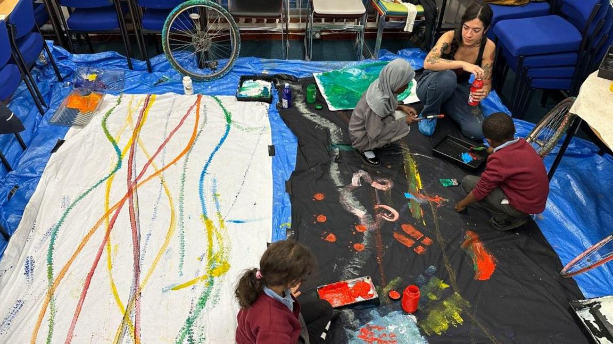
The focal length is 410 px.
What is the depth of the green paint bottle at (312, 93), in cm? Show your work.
Edges: (311, 83), (311, 104)
Physical size ≈ 18.2 cm
Size in pixels = 104 − 83 = 21 px
Distance = focal length × physical size ÷ size in pixels = 410 × 18.2 ÷ 21 = 355.3 cm
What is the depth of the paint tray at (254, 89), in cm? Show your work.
Edges: (235, 93), (272, 93)
Physical size ≈ 33.1 cm
Size in pixels = 272 − 235 = 37 px
Distance = focal length × physical size ÷ size in pixels = 410 × 33.1 ÷ 37 = 366.8 cm
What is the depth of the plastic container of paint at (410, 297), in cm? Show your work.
Edges: (413, 284), (407, 313)
Physical size ≈ 15.1 cm
Size in pixels = √((413 − 407)² + (313 − 284)²) = 30 px
Distance = focal length × physical size ÷ size in pixels = 410 × 15.1 ÷ 30 = 206.4 cm
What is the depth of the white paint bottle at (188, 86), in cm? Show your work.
Edges: (186, 76), (189, 95)
Physical size ≈ 16.9 cm
Size in pixels = √((189 − 186)² + (95 − 76)²) = 19 px
Distance = focal length × physical size ÷ size in pixels = 410 × 16.9 ÷ 19 = 364.7 cm
